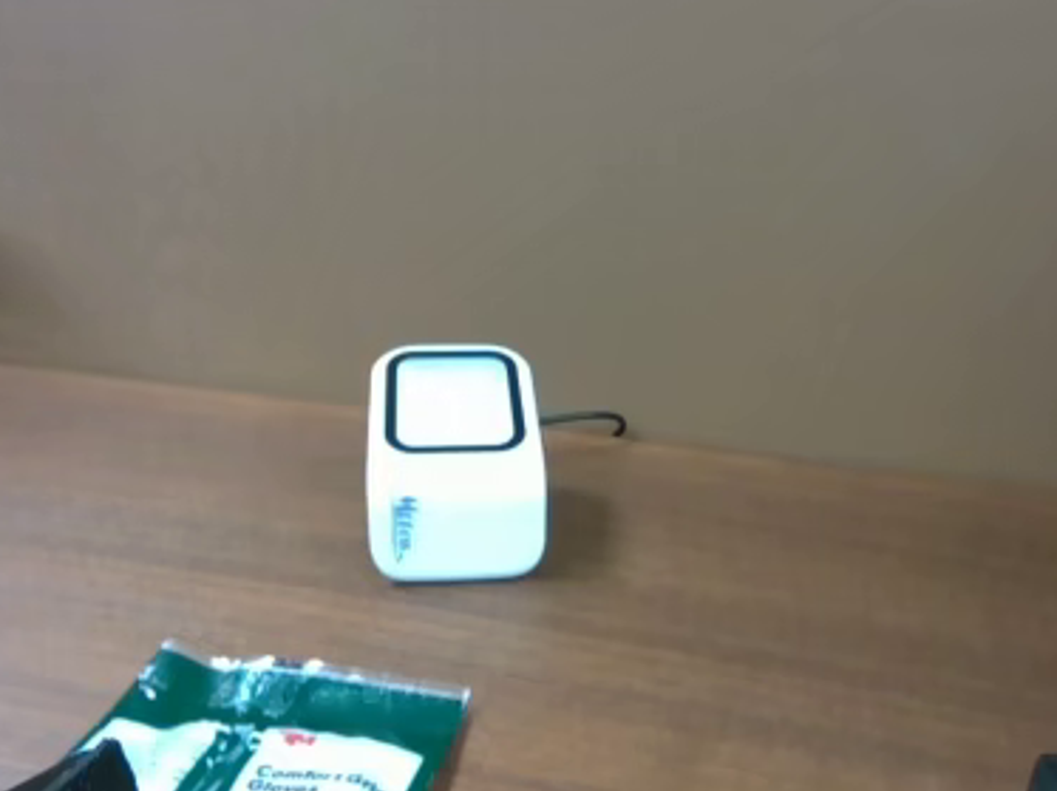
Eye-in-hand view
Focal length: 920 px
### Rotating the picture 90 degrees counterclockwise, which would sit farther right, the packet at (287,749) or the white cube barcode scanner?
the packet

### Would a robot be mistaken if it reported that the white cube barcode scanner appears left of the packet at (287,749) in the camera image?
yes

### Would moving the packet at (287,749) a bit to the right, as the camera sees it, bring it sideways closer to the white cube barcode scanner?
yes

